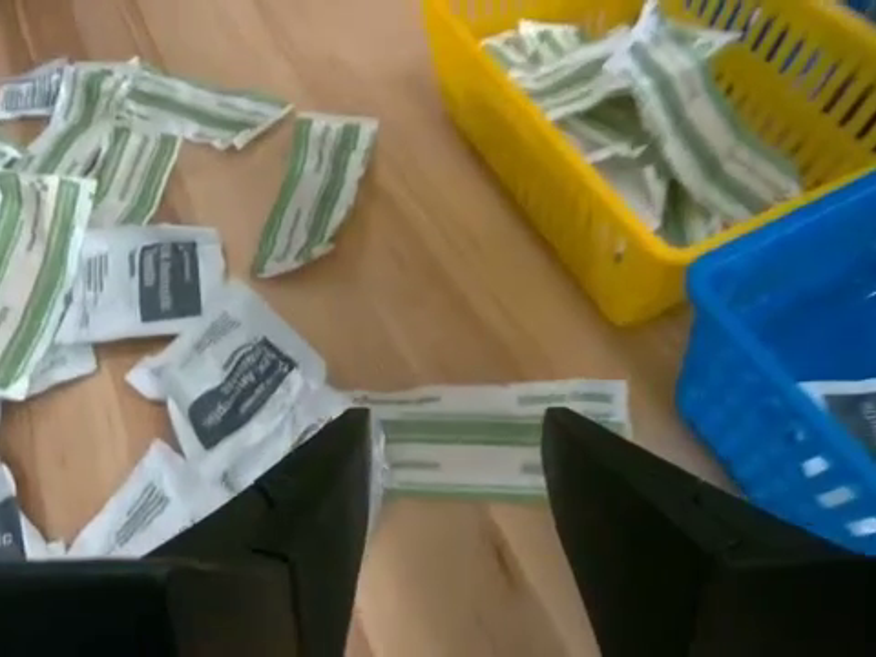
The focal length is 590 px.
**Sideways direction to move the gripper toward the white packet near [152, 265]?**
left

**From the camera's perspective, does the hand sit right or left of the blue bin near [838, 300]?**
left

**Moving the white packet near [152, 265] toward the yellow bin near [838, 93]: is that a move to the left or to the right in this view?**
right

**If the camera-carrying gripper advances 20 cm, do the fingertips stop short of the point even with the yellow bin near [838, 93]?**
no

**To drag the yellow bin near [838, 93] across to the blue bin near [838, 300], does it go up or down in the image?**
down

